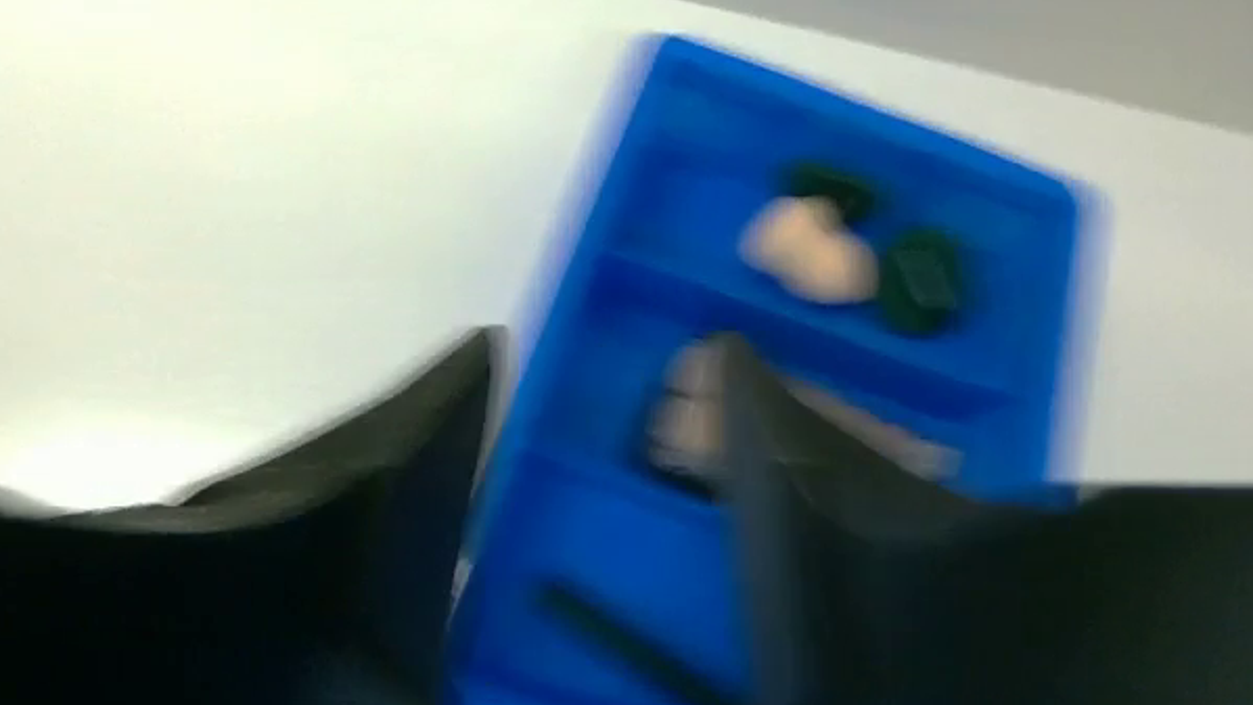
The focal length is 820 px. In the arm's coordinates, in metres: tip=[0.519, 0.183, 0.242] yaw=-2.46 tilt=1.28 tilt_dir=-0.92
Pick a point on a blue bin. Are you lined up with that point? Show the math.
Blue bin: at (653, 279)
Spot straight below the gripper: (585, 480)
Error right in the picture: about 0.026 m
Error up in the picture: about 0.082 m
Picture right, in the arm's axes = (cos(yaw), sin(yaw)) = (cos(-2.46), sin(-2.46)) = (-0.777, -0.630)
Picture up, in the arm's axes = (-sin(yaw), cos(yaw)) = (0.630, -0.777)
Move = error right * picture right + error up * picture up = 0.026 * (-0.777, -0.630) + 0.082 * (0.630, -0.777) = (0.031, -0.080) m
Goal = tip + move = (0.519, 0.183) + (0.031, -0.080) = (0.550, 0.103) m
Distance to move = sqrt(0.031^2 + (-0.080)^2) = 0.086 m
Lined up (within 0.02 m)? 0.086 >= 0.02, so no
